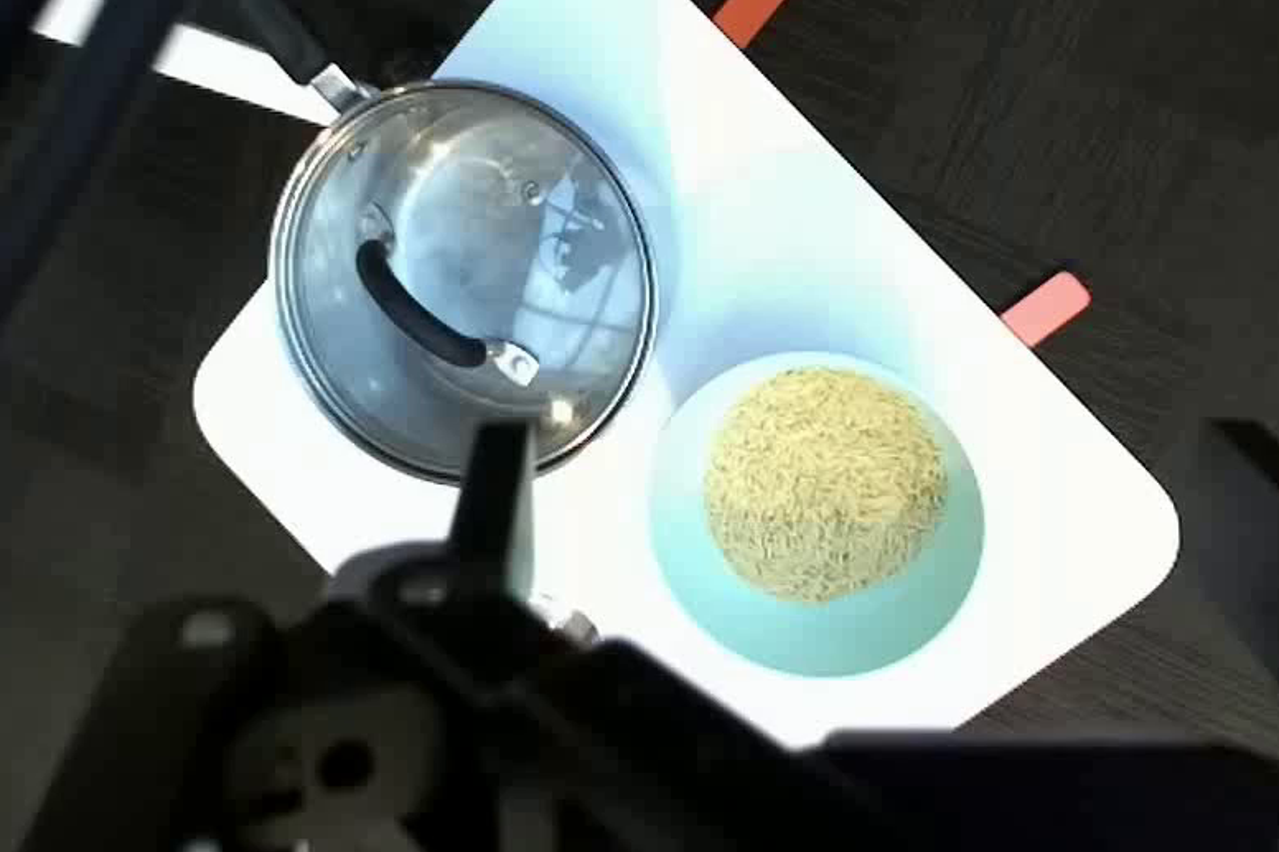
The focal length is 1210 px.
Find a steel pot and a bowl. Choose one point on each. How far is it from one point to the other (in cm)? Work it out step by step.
Steel pot: at (460, 239), depth ≈ 56.6 cm
Bowl: at (849, 635), depth ≈ 54.3 cm
Offset in the image plane ≈ 25.3 cm
Depth offset = 56.6 - 54.3 = 2.3 cm
Distance = sqrt(offset in the image plane^2 + depth offset^2) = sqrt(25.3^2 + 2.3^2) = 25.4 cm
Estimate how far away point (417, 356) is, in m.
0.574
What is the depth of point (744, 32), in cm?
123.8
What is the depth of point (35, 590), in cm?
159.8
